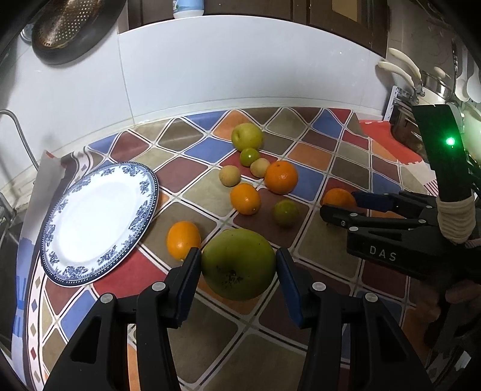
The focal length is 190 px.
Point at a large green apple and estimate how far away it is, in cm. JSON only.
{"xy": [237, 263], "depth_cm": 10.0}
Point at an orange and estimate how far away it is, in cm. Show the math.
Pixel: (244, 197)
Edge pixels: (234, 187), (256, 212)
Span in pixels = sqrt((256 - 234)^2 + (212 - 187)^2) = 33 px
Physical span ≈ 3.5 cm
Depth = focal length * physical span / span in pixels = 190 * 3.5 / 33 = 20.2 cm
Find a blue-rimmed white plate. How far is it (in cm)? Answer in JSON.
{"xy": [99, 220], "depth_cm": 19.6}
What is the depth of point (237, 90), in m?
0.325
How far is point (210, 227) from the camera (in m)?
0.194
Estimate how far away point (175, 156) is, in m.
0.291
